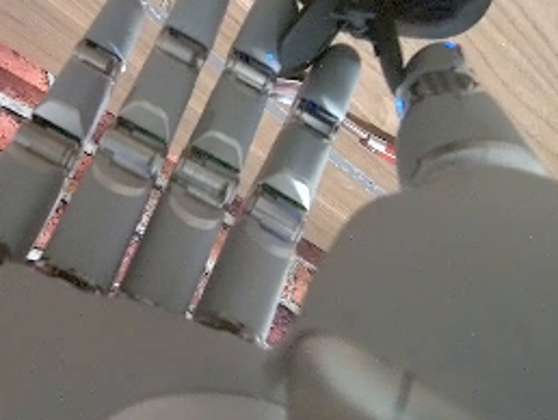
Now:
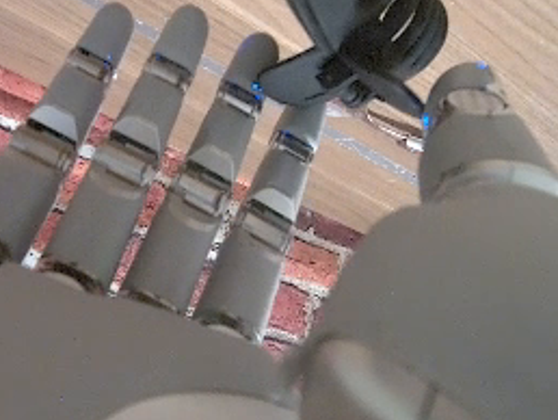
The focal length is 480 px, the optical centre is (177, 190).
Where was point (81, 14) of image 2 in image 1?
out of view
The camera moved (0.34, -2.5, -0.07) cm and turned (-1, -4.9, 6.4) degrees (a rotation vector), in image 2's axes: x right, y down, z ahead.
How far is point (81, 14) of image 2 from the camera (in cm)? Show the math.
In image 1: out of view, so can't triangulate
Estimated depth ≈ 33.8 cm
